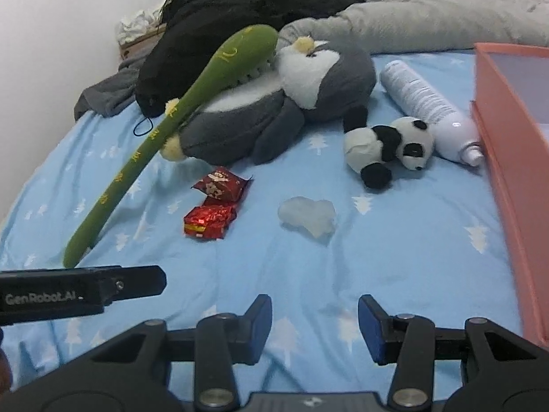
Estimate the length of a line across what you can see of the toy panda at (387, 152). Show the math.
Physical size ≈ 9.6 cm
Edges: (344, 142), (426, 161)
Size in pixels = √((426 - 344)² + (161 - 142)²) = 84 px
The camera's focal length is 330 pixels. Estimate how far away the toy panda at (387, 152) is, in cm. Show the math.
Depth = focal length · physical size / size in pixels = 330 · 9.6 / 84 = 37.7 cm
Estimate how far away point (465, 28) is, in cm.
52.1
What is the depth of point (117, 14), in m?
1.385
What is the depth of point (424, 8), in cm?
53.8
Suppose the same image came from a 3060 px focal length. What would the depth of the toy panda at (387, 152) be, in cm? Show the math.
Depth = focal length · physical size / size in pixels = 3060 · 9.6 / 84 = 349.7 cm
